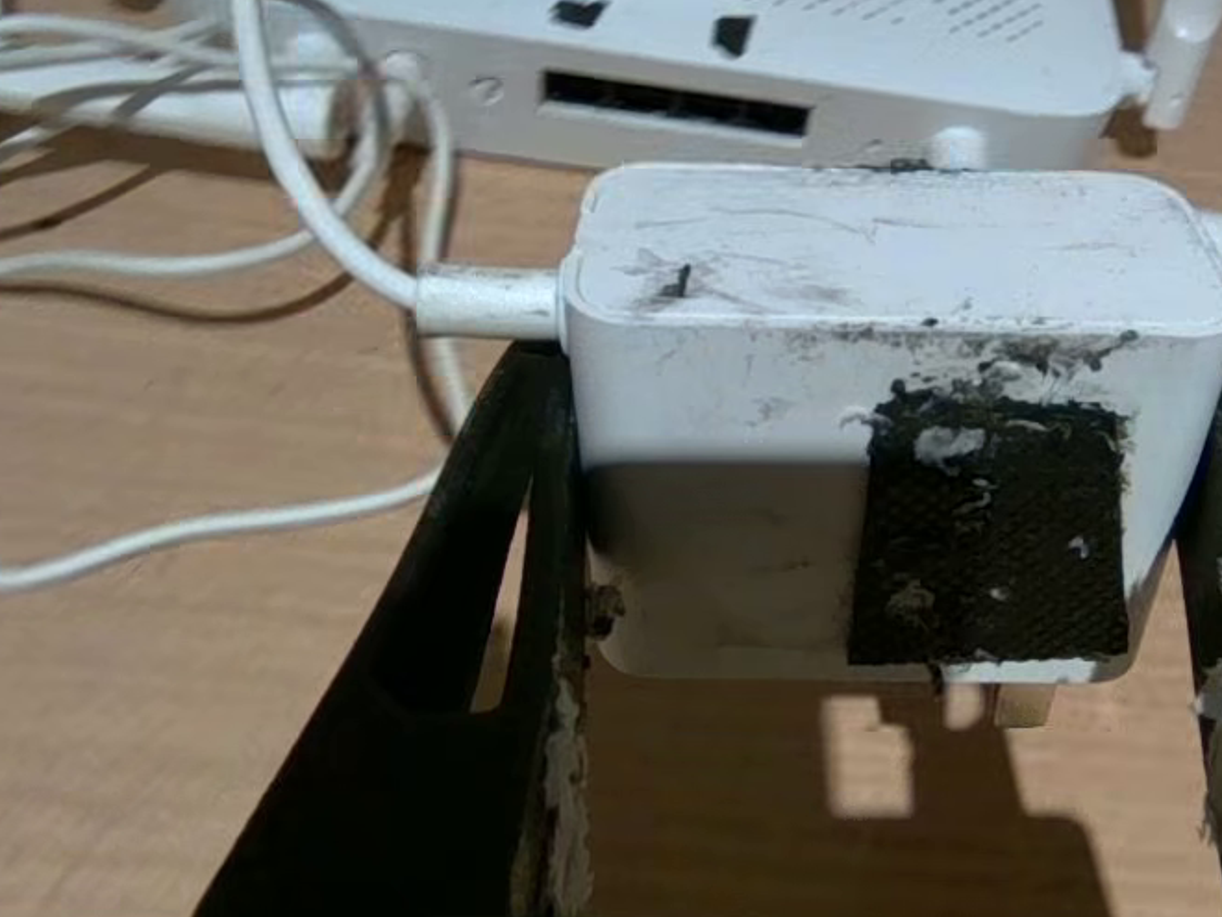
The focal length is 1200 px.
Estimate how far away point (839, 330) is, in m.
0.099
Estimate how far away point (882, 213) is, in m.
0.109
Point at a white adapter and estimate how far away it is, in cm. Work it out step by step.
Pixel: (784, 295)
Endpoints: (577, 418), (1205, 431)
Size in pixels = √((1205 - 577)² + (431 - 418)²) = 628 px
Physical size ≈ 5.5 cm
Distance = focal length × physical size / size in pixels = 1200 × 5.5 / 628 = 10.5 cm
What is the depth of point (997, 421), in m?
0.104
